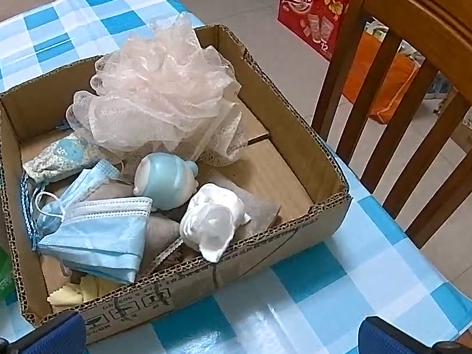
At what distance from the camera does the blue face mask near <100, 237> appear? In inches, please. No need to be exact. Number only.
11
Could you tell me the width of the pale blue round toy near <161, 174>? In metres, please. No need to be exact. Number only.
0.05
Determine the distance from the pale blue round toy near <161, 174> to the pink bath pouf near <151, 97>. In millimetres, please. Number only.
59
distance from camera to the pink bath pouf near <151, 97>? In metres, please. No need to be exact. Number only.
0.31
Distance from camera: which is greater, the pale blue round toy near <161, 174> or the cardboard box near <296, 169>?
cardboard box
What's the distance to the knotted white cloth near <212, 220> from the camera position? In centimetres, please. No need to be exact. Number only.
28
